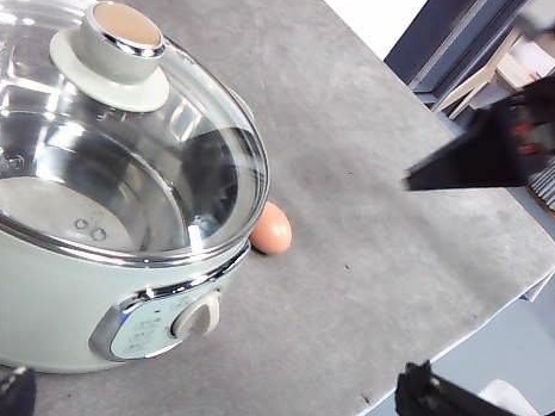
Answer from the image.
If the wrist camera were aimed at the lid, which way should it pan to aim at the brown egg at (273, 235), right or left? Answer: right
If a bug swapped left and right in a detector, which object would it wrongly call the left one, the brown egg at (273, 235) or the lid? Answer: the brown egg
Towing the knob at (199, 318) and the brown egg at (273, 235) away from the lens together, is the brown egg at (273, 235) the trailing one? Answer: no
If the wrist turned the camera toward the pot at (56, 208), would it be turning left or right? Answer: left
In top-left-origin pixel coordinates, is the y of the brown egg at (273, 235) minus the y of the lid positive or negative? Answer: positive
